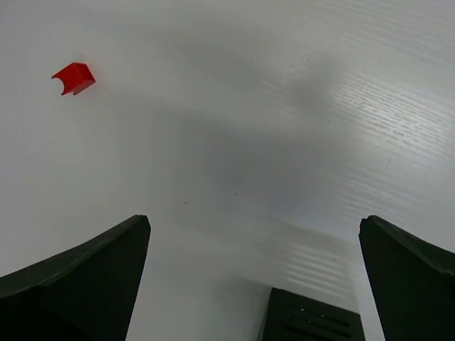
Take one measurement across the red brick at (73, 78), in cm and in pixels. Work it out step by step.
Real span ≈ 2.3 cm
Edge pixels: (62, 85), (89, 69)
Span in the image = √((89 - 62)² + (85 - 69)²) = 31 px
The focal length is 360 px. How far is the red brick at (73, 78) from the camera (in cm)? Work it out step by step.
Depth = focal length · real span / span in the image = 360 · 2.3 / 31 = 26.7 cm
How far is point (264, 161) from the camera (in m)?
0.271
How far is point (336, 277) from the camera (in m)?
0.283
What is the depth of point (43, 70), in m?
0.281
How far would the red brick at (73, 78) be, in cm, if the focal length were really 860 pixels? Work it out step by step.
Depth = focal length · real span / span in the image = 860 · 2.3 / 31 = 63.8 cm
